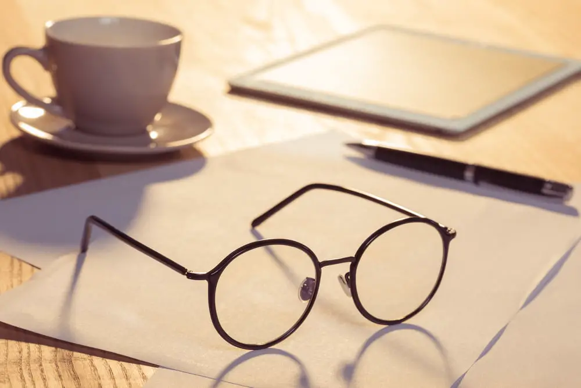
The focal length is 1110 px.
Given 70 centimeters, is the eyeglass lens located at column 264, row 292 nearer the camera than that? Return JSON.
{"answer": true}
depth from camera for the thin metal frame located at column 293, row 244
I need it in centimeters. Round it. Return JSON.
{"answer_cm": 52}
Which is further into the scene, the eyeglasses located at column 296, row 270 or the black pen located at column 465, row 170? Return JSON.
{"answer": "black pen"}
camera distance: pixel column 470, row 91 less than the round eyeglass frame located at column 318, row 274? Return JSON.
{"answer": false}
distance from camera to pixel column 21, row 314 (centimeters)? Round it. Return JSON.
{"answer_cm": 50}
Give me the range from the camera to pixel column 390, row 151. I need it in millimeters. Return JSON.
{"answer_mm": 680}
